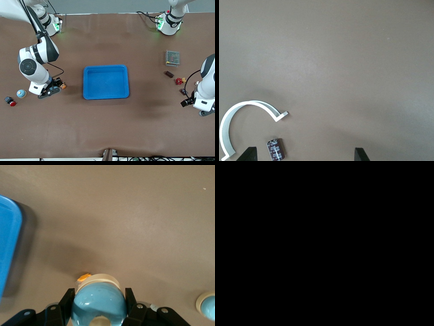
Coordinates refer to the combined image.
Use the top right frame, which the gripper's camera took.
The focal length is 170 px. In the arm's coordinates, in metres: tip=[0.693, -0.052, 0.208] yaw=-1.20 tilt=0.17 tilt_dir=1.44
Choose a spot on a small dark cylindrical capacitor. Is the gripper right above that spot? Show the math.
Small dark cylindrical capacitor: at (275, 150)
Where the gripper would land: (326, 120)
Offset right in the image ≈ -0.112 m
Offset up in the image ≈ -0.065 m
Image right, in the arm's axes = (cos(yaw), sin(yaw)) = (cos(-1.20), sin(-1.20)) = (0.362, -0.932)
Image up, in the arm's axes = (-sin(yaw), cos(yaw)) = (0.932, 0.362)
Move = offset right × image right + offset up × image up = -0.112 × (0.362, -0.932) + (-0.065) × (0.932, 0.362) = (-0.101, 0.081) m
Target = tip + move = (0.693, -0.052) + (-0.101, 0.081) = (0.592, 0.029) m
Length of the move = √((-0.101)² + 0.081²) = 0.129 m
Lined up (within 0.02 m)? 0.129 ≥ 0.02, so no
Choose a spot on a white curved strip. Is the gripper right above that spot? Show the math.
White curved strip: at (224, 127)
Where the gripper would land: (326, 120)
Offset right in the image ≈ -0.246 m
Offset up in the image ≈ -0.017 m
Image right, in the arm's axes = (cos(yaw), sin(yaw)) = (cos(-1.20), sin(-1.20)) = (0.362, -0.932)
Image up, in the arm's axes = (-sin(yaw), cos(yaw)) = (0.932, 0.362)
Move = offset right × image right + offset up × image up = -0.246 × (0.362, -0.932) + (-0.017) × (0.932, 0.362) = (-0.105, 0.223) m
Target = tip + move = (0.693, -0.052) + (-0.105, 0.223) = (0.588, 0.171) m
Length of the move = √((-0.105)² + 0.223²) = 0.246 m
Lined up (within 0.02 m)? 0.246 ≥ 0.02, so no
